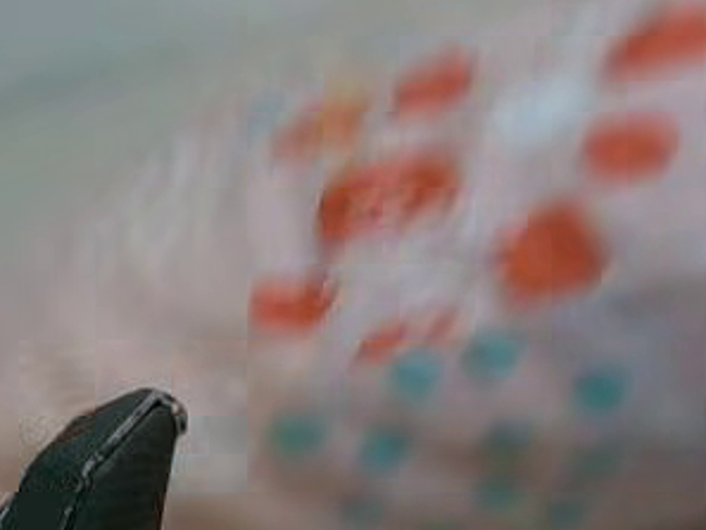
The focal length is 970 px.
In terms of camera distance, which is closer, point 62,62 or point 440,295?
point 440,295

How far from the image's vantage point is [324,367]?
25.5 cm

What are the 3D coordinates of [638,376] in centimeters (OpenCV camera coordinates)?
(7.0, 2.7, 23.5)

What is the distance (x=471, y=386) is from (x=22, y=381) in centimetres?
14.8

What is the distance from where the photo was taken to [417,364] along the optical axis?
24.6 centimetres

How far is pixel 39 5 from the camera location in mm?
892

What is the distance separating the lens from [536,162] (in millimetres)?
260

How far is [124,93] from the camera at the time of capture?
928mm

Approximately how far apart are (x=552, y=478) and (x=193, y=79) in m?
0.73

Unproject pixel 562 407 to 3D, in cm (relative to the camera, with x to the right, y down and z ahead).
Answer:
(5.3, 3.6, 24.1)

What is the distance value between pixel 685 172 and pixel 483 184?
0.183ft

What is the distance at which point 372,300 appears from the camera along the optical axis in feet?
0.85

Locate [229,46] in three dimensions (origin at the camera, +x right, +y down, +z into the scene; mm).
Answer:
(-118, -210, 948)

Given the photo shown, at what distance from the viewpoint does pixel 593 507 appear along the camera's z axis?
0.26 m

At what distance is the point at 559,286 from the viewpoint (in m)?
0.24

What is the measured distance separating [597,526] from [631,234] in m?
0.09

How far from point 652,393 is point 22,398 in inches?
7.43

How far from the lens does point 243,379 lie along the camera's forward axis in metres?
0.27

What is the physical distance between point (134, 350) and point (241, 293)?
0.128ft
